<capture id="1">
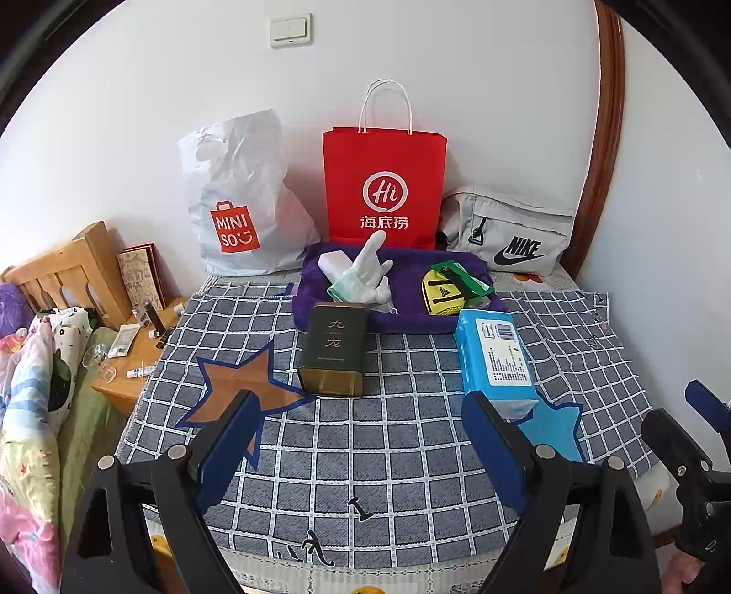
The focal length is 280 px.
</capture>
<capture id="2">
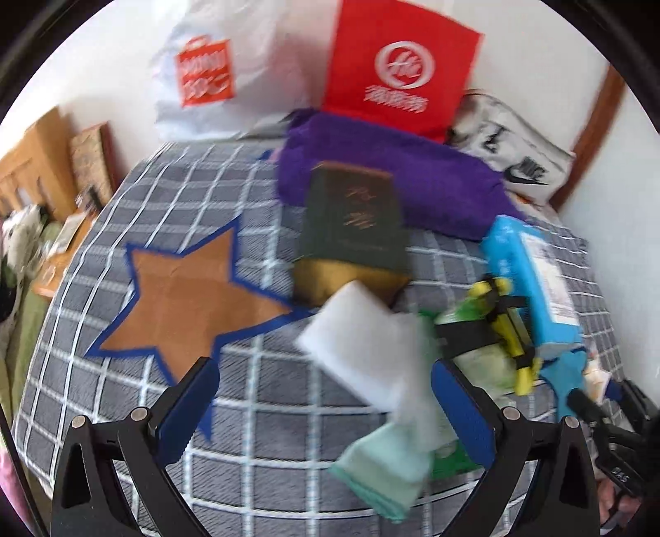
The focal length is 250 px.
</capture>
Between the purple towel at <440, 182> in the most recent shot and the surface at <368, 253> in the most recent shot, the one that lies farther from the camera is the purple towel at <440, 182> in the most recent shot.
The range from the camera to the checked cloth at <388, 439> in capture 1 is 31.8 centimeters.
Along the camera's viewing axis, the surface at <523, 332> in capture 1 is 44.6 centimeters out.
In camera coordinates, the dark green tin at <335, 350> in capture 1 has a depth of 33.8 centimeters.
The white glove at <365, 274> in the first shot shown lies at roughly 46.8 centimeters from the camera.
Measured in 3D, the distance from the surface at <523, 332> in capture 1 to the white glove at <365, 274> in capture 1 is 30.3 centimeters.
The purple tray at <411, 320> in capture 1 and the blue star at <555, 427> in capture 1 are 27.5 centimeters apart.
